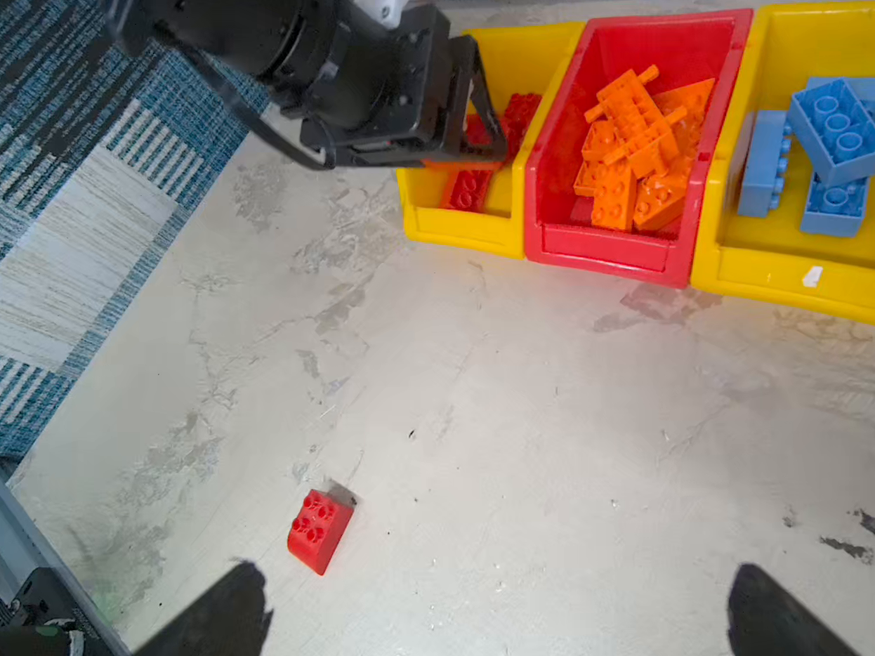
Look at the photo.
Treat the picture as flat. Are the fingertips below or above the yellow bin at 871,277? Below
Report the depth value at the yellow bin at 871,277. 260 millimetres
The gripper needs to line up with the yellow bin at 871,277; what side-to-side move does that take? Right: 209 millimetres
